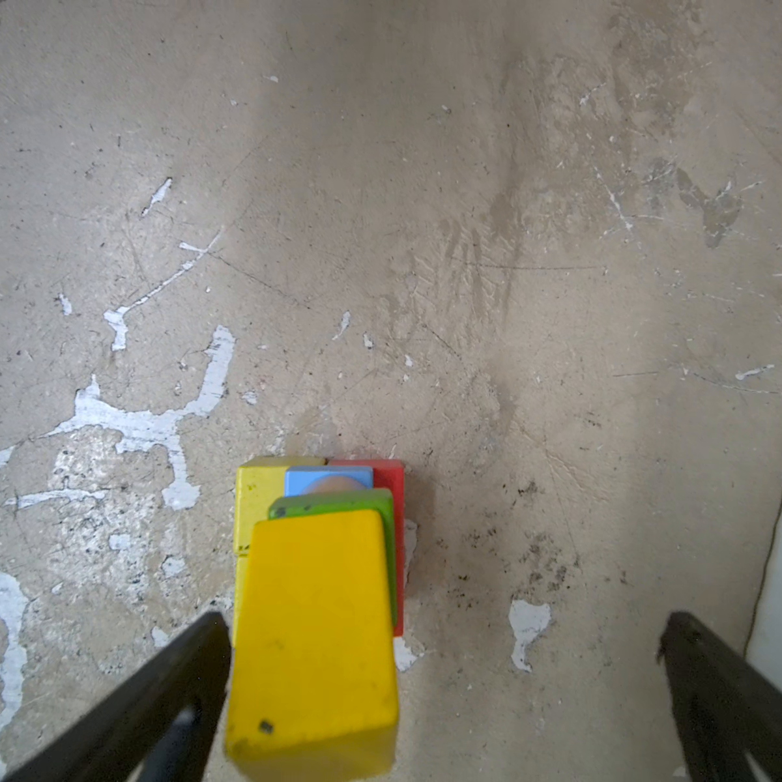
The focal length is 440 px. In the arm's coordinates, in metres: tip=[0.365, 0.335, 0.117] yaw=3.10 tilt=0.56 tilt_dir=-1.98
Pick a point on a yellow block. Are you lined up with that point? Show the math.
Yellow block: at (315, 702)
Spot straight below the gripper: (397, 538)
Gap right in the image: about -0.025 m
Gap up in the image: about -0.003 m
Image right, in the arm's axes = (cos(yaw), sin(yaw)) = (cos(3.10), sin(3.10)) = (-0.999, 0.042)
Image up, in the arm's axes = (-sin(yaw), cos(yaw)) = (-0.042, -0.999)
Move = gap right * image right + gap up * image up = -0.025 * (-0.999, 0.042) + (-0.003) * (-0.042, -0.999) = (0.025, 0.002) m
Goal = tip + move = (0.365, 0.335) + (0.025, 0.002) = (0.390, 0.337) m
Length of the move = sqrt(0.025^2 + 0.002^2) = 0.025 m
Lined up (within 0.02 m)? 0.025 >= 0.02, so no
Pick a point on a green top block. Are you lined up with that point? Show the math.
Green top block: at (376, 498)
Spot straight below the gripper: (397, 538)
Gap right in the image: about -0.012 m
Gap up in the image: about 0.025 m
Image right, in the arm's axes = (cos(yaw), sin(yaw)) = (cos(3.10), sin(3.10)) = (-0.999, 0.042)
Image up, in the arm's axes = (-sin(yaw), cos(yaw)) = (-0.042, -0.999)
Move = gap right * image right + gap up * image up = -0.012 * (-0.999, 0.042) + 0.025 * (-0.042, -0.999) = (0.011, -0.025) m
Goal = tip + move = (0.365, 0.335) + (0.011, -0.025) = (0.376, 0.310) m
Length of the move = sqrt(0.011^2 + (-0.025)^2) = 0.027 m
Lined up (within 0.02 m)? 0.027 >= 0.02, so no
